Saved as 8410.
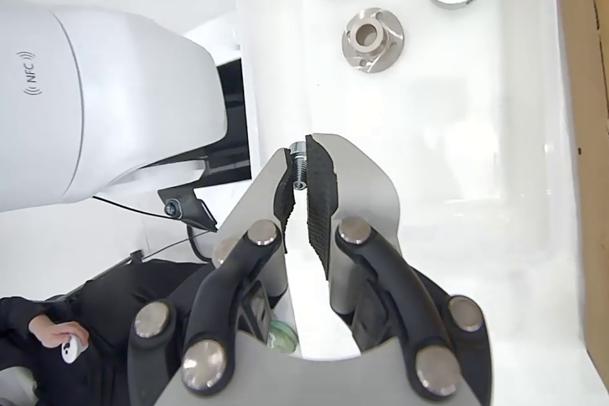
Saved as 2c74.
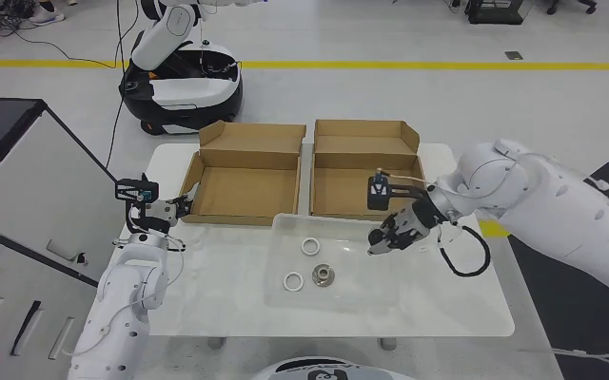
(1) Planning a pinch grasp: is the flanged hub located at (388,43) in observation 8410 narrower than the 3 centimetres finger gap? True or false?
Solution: false
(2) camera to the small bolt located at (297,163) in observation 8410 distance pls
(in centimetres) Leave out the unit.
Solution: 12.7
